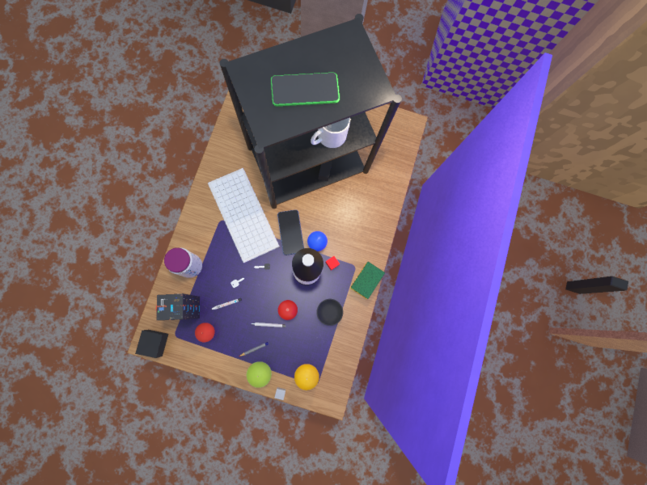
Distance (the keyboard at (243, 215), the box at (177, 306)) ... 0.38 m
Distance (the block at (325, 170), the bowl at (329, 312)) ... 0.47 m
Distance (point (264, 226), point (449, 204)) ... 0.68 m
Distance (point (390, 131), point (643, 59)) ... 0.79 m
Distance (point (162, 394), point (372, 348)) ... 1.00 m
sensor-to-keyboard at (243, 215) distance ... 1.38 m
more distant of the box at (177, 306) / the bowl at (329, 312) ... The bowl
